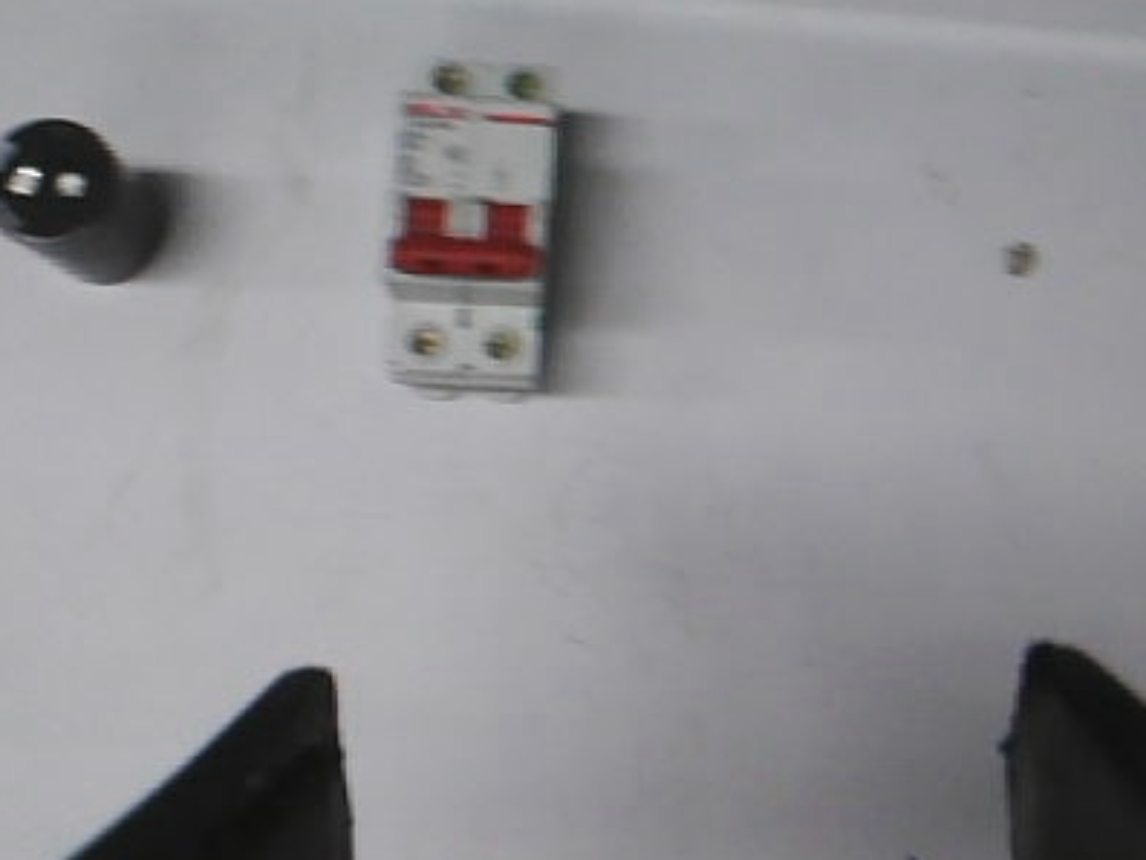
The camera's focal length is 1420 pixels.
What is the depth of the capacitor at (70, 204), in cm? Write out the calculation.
Actual size ≈ 2.9 cm
Edges: (38, 252), (109, 147)
Size in the image = √((109 − 38)² + (252 − 147)²) = 127 px
Depth = focal length × actual size ÷ size in the image = 1420 × 2.9 ÷ 127 = 32.4 cm
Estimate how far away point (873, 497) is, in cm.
38.4
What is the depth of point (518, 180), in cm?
31.5
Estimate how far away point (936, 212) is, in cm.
39.9
